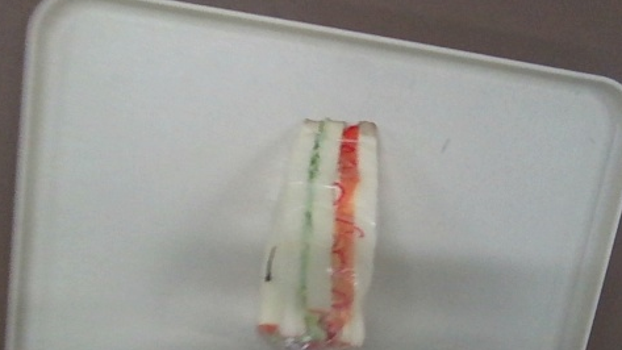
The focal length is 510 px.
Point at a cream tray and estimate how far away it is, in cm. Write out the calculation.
Pixel: (143, 179)
Opposite edges: (16, 188), (601, 285)
Size in pixels = √((601 − 16)² + (285 − 188)²) = 593 px
Real size ≈ 38.7 cm
Depth = focal length × real size / size in pixels = 510 × 38.7 / 593 = 33.3 cm
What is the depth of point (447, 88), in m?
0.32
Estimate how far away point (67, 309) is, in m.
0.33
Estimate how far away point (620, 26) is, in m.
0.32
